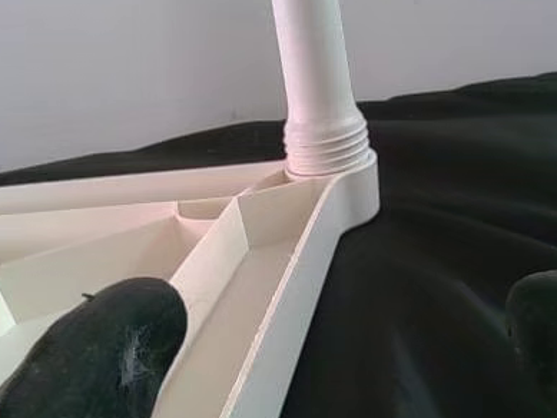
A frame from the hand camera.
(1) depth of the surface at x=214, y=311
(in metres) Answer in JSON.
Solution: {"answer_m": 0.262}
(2) From the camera's point of view, which is nearer: the surface at x=65, y=122 or the surface at x=393, y=308? Answer in JSON.
Solution: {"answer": "surface at x=393, y=308"}
(3) depth check: the surface at x=85, y=23 vs the surface at x=351, y=322, which is farther
Answer in JSON.
Solution: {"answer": "surface at x=85, y=23"}
(4) Range to the surface at x=132, y=404? (in metres) Answer in JSON.
Solution: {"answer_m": 0.077}
